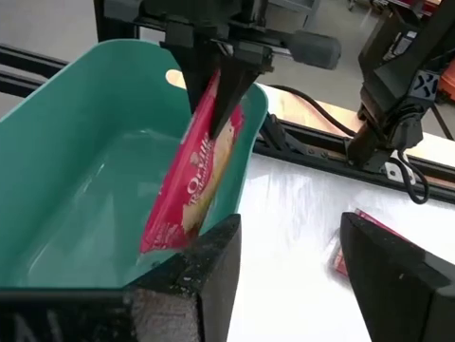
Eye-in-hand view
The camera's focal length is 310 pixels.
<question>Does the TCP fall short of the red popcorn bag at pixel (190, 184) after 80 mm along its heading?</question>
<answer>Yes.</answer>
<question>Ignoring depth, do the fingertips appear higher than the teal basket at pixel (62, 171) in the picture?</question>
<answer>No.</answer>
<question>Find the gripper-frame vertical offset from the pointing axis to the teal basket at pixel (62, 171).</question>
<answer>Move 45 mm down.</answer>
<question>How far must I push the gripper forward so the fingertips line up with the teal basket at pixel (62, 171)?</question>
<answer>176 mm ahead.</answer>
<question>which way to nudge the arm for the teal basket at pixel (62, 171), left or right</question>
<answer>For the teal basket at pixel (62, 171), it's left.</answer>
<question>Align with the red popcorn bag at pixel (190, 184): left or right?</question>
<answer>From what I can see, left.</answer>
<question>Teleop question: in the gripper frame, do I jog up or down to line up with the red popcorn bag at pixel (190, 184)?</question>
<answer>It's down in the gripper's frame.</answer>
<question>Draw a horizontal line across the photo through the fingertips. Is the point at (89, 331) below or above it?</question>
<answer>The point at (89, 331) appears below the fingertips in the photo.</answer>
